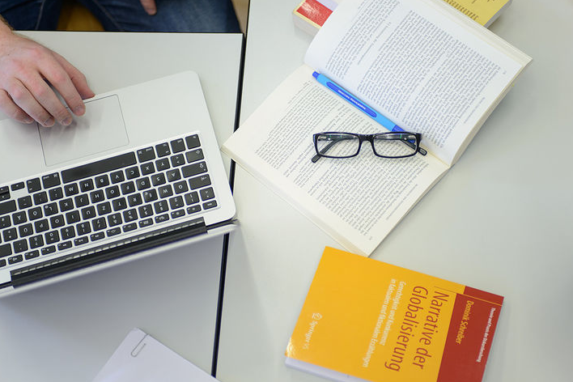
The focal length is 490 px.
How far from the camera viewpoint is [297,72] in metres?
0.86

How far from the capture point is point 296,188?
2.59ft

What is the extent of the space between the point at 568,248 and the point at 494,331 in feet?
0.59

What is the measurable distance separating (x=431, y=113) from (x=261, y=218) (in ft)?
1.04

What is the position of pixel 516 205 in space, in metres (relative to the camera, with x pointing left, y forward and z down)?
(-0.37, 0.78, 0.02)

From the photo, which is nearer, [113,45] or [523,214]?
[523,214]

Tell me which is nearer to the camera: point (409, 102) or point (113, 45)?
point (409, 102)

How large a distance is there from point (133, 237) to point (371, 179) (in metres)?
0.38

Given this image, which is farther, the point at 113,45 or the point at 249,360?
the point at 113,45

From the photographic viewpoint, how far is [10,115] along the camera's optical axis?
81 centimetres

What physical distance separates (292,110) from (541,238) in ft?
1.46

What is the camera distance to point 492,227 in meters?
0.78

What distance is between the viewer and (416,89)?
77 cm

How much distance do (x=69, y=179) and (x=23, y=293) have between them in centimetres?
21

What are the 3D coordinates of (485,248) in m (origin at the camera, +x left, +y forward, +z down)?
(-0.31, 0.77, 0.09)

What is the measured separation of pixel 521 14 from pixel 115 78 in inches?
29.2

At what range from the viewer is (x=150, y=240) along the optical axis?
723 mm

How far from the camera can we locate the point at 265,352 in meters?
0.75

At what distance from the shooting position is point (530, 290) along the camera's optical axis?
0.75m

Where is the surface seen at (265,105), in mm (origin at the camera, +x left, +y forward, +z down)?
(37, 842, -146)

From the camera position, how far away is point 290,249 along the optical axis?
0.78m
